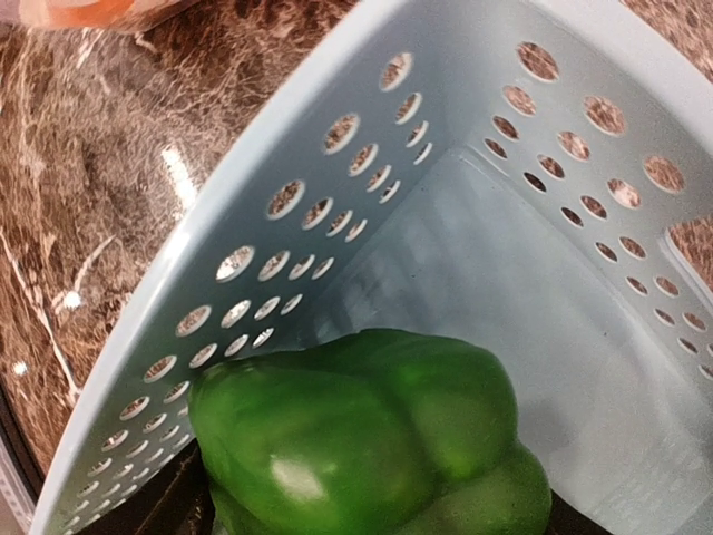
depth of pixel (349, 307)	5 in.
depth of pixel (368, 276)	5 in.
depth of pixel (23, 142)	7 in.
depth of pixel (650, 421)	4 in.
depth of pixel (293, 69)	5 in.
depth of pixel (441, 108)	3 in.
